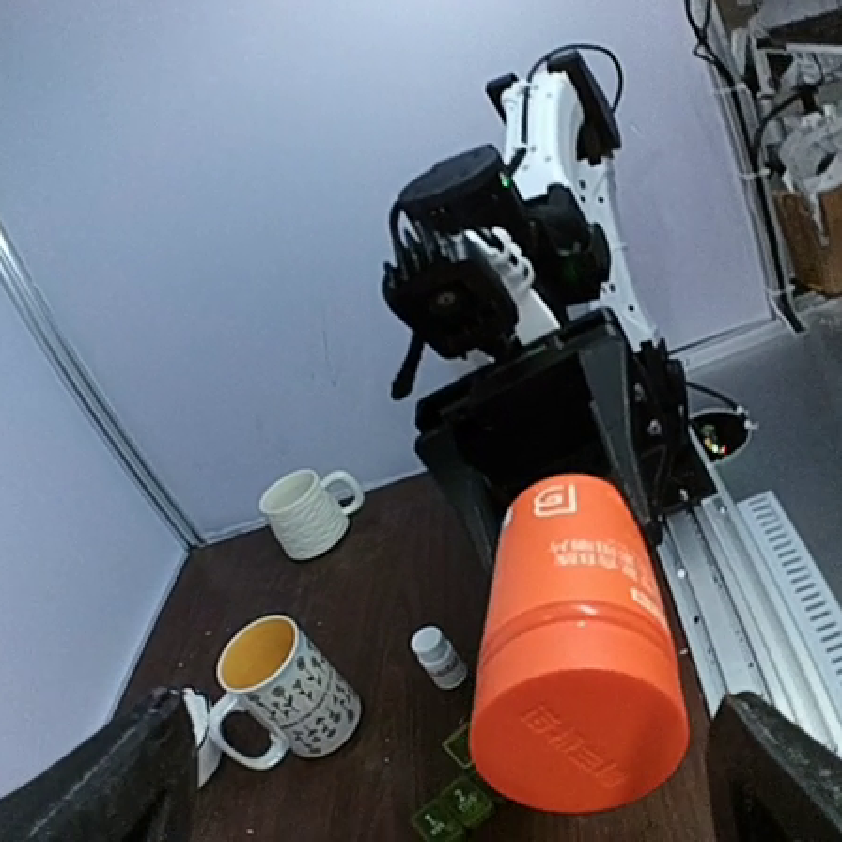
Prompt: Suppose each object is pasted where the other one was. Is the patterned mug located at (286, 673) now to the left or right of the orange cap located at (577, 709)?
Response: Right.

Prompt: Measuring how far the patterned mug is from the orange cap located at (577, 709), with the tape's end hooked on the orange cap located at (577, 709), which way does the tape run across the photo: left or right?
Response: Left.

Prompt: Suppose you skip the patterned mug except when it is nearer the camera than the orange cap located at (577, 709). Do you skip the patterned mug?
Response: Yes.

